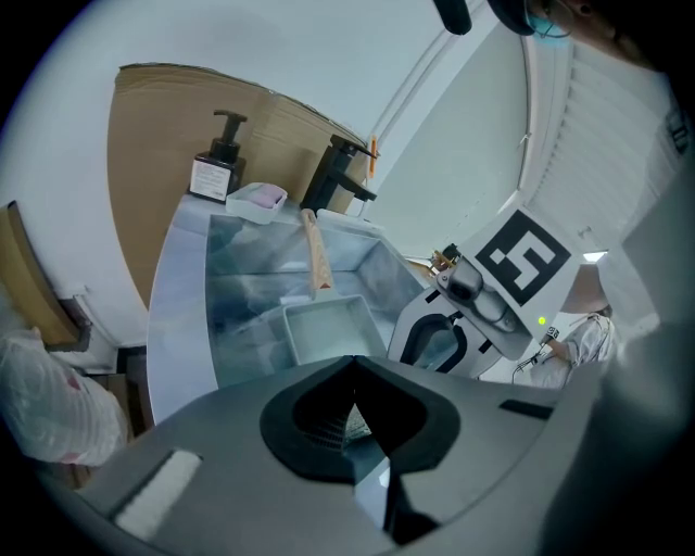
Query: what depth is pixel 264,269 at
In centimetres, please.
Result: 33.2 cm
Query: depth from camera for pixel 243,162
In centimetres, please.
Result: 22.0 cm
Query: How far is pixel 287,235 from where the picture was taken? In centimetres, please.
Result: 29.8 cm
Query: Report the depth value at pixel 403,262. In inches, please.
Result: 17.4 in
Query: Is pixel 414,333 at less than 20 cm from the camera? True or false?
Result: true
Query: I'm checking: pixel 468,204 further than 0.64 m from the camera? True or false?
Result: true
